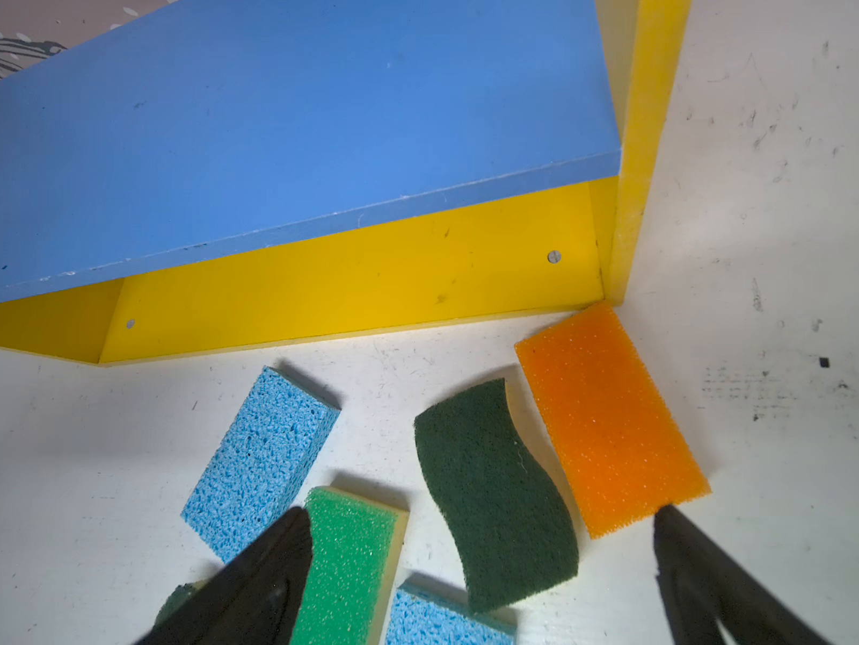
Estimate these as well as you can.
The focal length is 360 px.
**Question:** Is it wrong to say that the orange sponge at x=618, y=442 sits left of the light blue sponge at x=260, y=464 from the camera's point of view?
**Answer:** Yes

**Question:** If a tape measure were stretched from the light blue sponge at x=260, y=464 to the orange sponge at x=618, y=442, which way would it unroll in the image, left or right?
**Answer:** Right

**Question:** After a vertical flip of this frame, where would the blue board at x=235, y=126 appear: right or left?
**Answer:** Left

